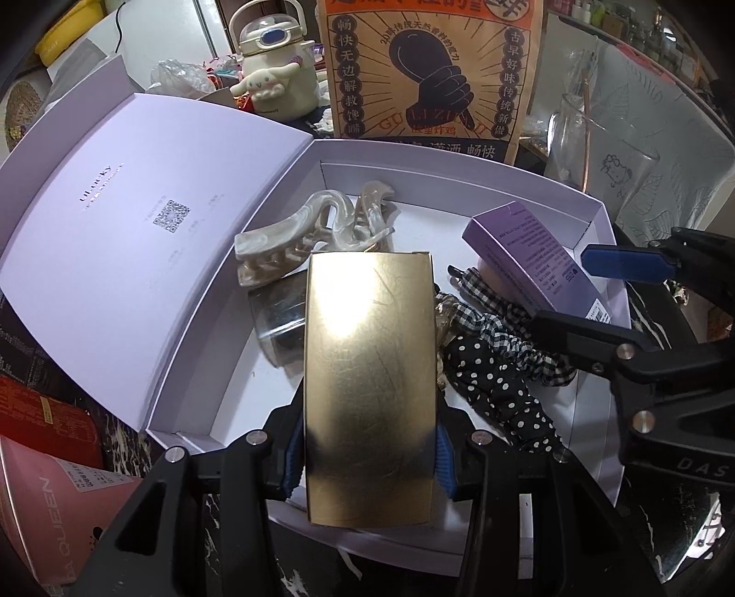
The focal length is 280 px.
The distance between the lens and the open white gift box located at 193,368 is 13 centimetres.
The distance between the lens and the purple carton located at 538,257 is 12 centimetres.
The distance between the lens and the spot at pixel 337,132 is 18 centimetres.
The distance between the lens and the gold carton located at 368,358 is 9 centimetres.
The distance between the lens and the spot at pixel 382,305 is 9 centimetres.
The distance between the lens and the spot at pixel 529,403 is 12 centimetres.
